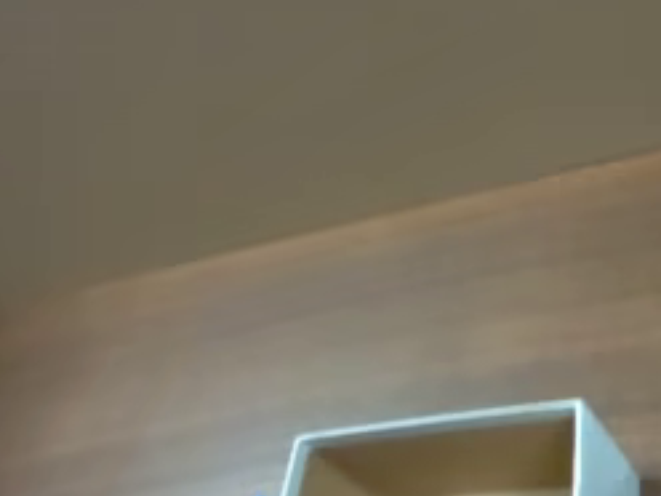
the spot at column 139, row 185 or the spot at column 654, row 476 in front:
spot at column 654, row 476
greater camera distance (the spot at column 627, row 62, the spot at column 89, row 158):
spot at column 89, row 158
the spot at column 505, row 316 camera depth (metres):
0.636
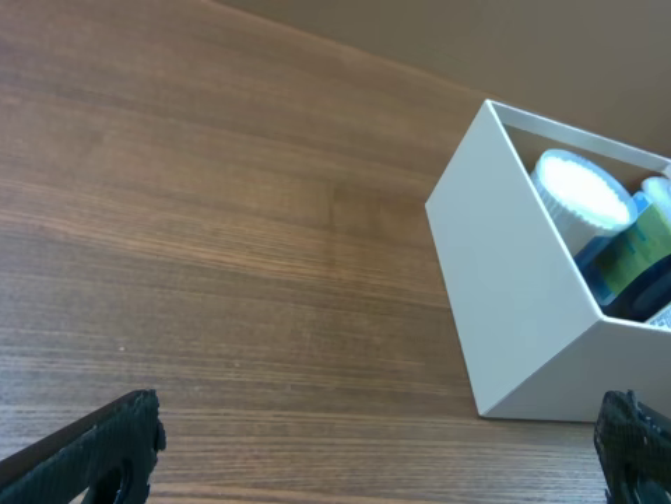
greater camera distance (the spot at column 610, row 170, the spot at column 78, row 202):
spot at column 610, row 170
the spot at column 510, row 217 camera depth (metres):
0.250
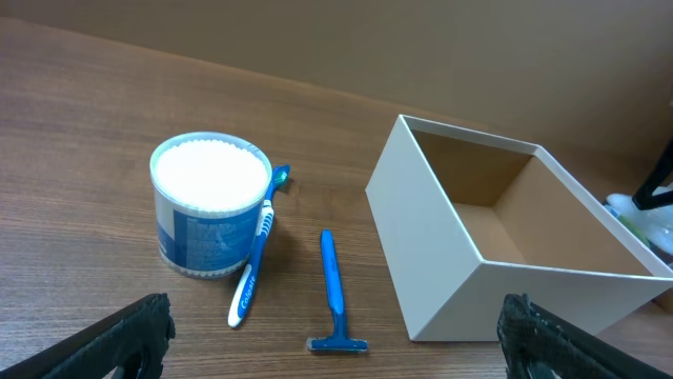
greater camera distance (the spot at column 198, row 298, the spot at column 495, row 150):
spot at column 495, row 150
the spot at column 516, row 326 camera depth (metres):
0.086
